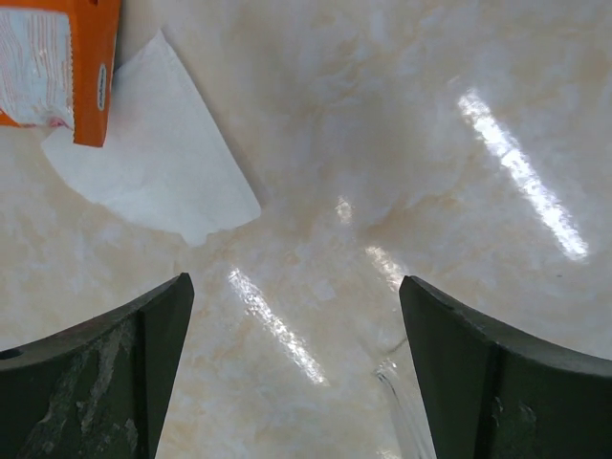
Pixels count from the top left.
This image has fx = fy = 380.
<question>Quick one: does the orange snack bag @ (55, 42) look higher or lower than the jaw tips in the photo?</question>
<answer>higher</answer>
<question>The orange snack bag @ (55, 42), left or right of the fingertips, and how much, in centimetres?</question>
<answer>12.0 cm left</answer>
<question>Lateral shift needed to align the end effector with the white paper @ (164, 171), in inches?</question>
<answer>3.2 in left</answer>
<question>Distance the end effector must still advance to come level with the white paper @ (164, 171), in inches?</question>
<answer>approximately 3.6 in</answer>
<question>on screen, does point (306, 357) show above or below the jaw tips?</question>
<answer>below</answer>
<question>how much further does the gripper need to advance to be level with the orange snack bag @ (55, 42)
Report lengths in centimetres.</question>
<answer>approximately 11.1 cm</answer>
